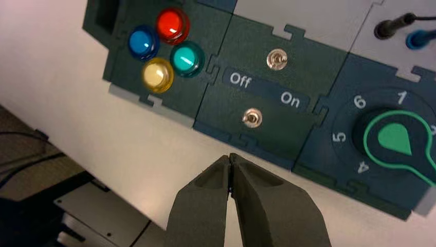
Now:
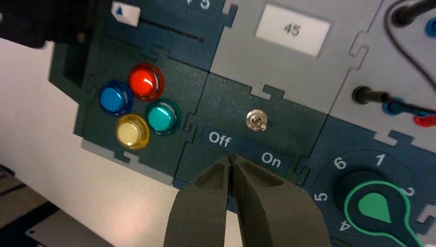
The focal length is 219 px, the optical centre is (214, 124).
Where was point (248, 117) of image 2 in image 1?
[268, 57]
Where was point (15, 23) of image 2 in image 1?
moved
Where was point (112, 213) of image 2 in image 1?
[137, 174]
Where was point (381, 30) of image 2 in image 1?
out of view
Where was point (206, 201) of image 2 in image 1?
on the gripper
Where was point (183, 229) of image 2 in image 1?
on the gripper
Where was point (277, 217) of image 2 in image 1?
on the gripper
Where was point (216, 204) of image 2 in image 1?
on the gripper
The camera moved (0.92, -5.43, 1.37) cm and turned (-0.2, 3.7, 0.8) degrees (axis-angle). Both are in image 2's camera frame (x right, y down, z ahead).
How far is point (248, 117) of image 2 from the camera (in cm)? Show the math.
In image 1: (268, 57)
Lens distortion: small
Corrected for the turn = (268, 57) rotated by (0.2, -3.7, -0.8) degrees = (252, 56)
Shift in y = 56 − 117 = -61 px
Pixels from centre = 56 − 124 = -68 px
Depth = (focal length × move down − pixels from centre × move ahead) / shift = (219 × (-5.43) − (-68) × 1.37) / (-61) = (-1189.17 − (-93.16)) / (-61) = -1096.01 / (-61) = 18.0 cm
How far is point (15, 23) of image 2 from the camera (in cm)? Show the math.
In image 1: it moved, so can't triangulate
Depth by eye ≈ 12.3 cm
